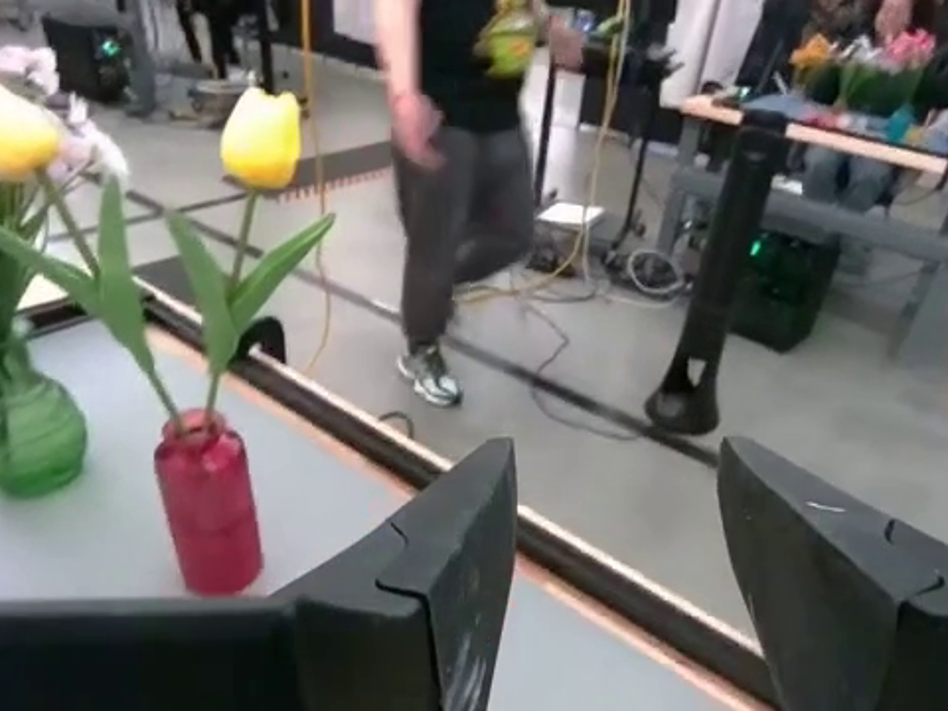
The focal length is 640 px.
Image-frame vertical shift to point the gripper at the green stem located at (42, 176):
up
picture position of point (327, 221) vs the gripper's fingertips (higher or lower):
higher
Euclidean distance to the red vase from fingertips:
37 centimetres
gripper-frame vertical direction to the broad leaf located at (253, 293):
down
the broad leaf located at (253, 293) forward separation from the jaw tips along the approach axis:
25 centimetres
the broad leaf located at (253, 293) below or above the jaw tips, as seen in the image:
above
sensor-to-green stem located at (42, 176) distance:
31 centimetres
